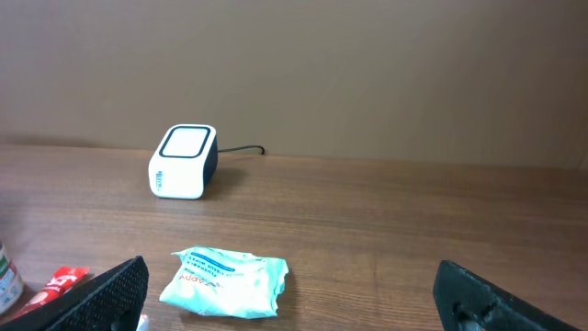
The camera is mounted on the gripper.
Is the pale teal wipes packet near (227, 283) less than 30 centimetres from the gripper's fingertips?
yes
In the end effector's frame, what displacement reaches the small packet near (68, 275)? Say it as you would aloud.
twenty-four centimetres to the left; seventeen centimetres down; seventeen centimetres forward
